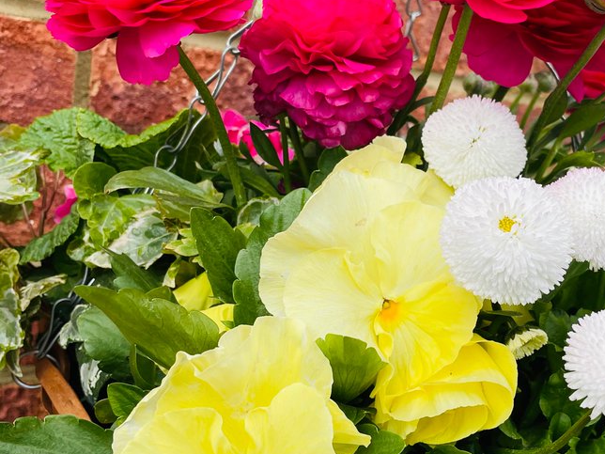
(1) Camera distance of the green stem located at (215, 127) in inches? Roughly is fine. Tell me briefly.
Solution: 29 inches or so.
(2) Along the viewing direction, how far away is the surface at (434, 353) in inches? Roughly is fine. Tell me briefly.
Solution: About 25 inches from the camera.
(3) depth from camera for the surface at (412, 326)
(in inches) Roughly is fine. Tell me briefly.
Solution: Somewhere near 26 inches.
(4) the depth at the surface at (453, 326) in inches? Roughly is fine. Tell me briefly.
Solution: Somewhere near 25 inches.
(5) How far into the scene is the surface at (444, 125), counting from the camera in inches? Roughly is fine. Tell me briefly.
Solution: Roughly 27 inches from the viewpoint.
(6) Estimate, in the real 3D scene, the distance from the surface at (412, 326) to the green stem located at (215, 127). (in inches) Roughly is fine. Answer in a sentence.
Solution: The distance is about 7 inches.
